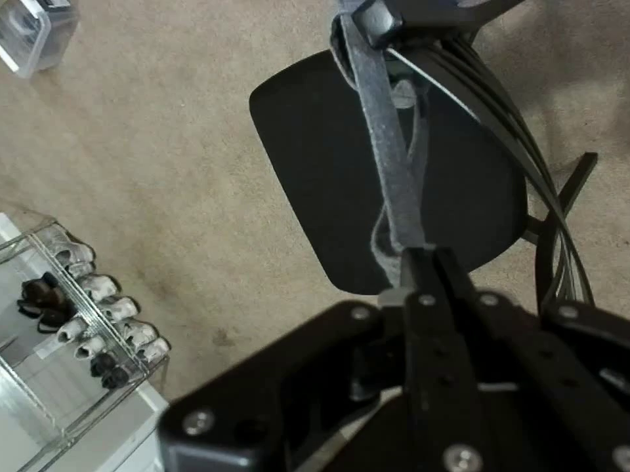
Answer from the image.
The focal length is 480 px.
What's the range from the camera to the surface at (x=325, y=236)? The camera is 36.5 inches from the surface at (x=325, y=236).
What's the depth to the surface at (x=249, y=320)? I'd say 79.2 inches.
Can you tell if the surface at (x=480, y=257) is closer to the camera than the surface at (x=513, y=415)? no
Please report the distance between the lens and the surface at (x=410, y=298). The surface at (x=410, y=298) sits about 5.0 inches away.
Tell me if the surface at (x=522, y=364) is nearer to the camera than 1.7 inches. no
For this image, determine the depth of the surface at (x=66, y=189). It's roughly 86.4 inches from the lens.
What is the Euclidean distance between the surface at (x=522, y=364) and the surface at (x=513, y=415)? Around 0.4 inches.
